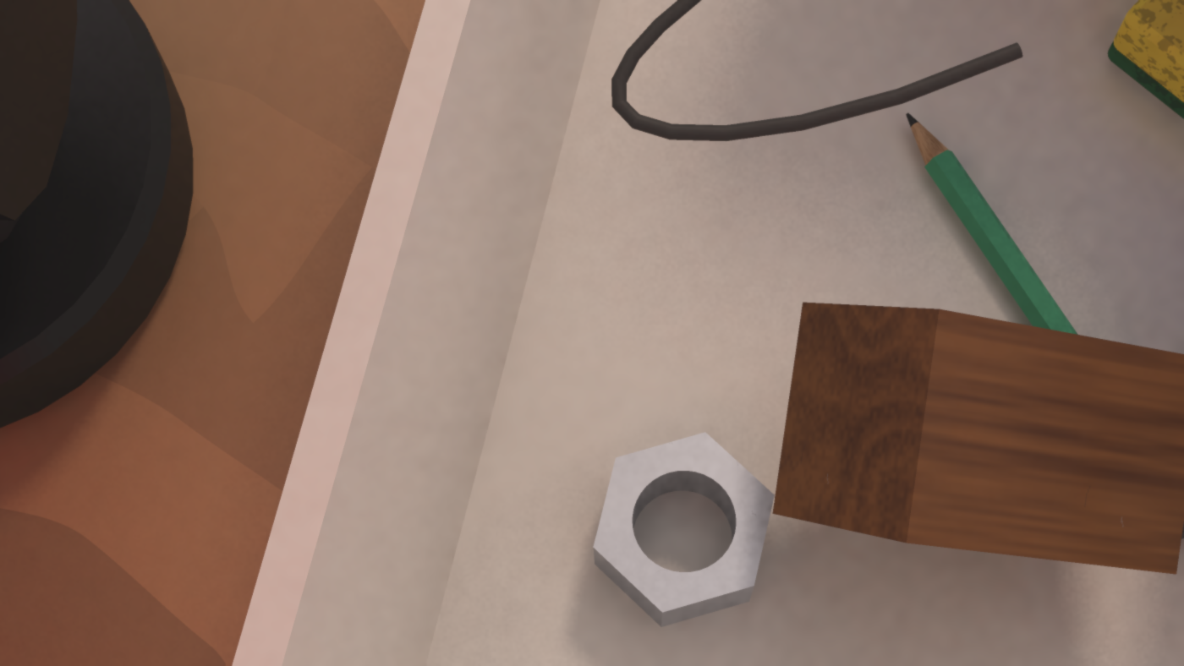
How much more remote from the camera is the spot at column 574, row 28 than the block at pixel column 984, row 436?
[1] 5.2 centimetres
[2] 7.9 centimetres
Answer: [2]
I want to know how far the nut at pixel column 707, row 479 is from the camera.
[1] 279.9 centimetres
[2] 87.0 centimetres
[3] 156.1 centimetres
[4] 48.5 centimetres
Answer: [4]
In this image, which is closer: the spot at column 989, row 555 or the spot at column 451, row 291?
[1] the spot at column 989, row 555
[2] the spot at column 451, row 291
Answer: [2]
